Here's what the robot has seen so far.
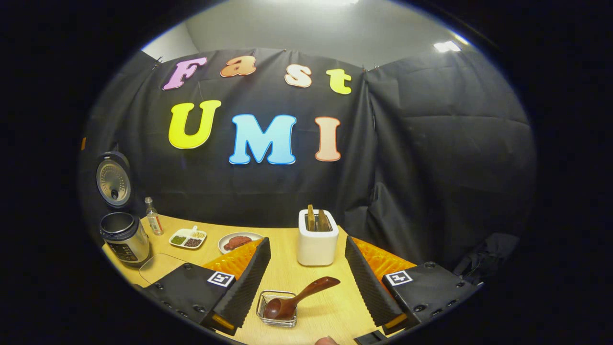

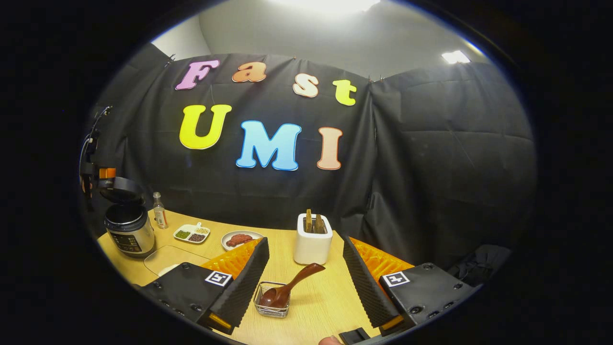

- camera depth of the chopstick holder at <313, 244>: 18.0 inches
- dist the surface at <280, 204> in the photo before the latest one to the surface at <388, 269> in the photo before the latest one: 31.0 inches
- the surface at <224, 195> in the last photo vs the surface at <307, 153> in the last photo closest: the surface at <224, 195> in the last photo
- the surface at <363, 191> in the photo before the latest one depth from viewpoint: 37.9 inches
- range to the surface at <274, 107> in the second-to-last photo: 31.8 inches
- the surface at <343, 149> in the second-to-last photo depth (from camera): 37.6 inches
